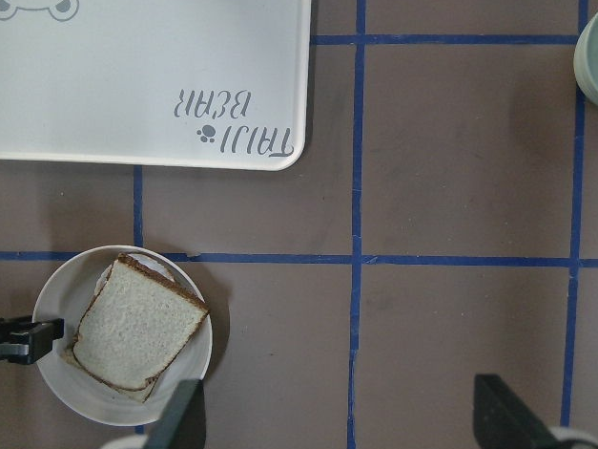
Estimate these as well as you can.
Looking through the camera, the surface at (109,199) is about 50.1 cm away.
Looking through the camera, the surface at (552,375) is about 49.0 cm away.
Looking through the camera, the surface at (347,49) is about 48.1 cm away.
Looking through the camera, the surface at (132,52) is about 48.8 cm away.
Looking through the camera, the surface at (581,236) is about 48.0 cm away.
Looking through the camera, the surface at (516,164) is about 47.9 cm away.
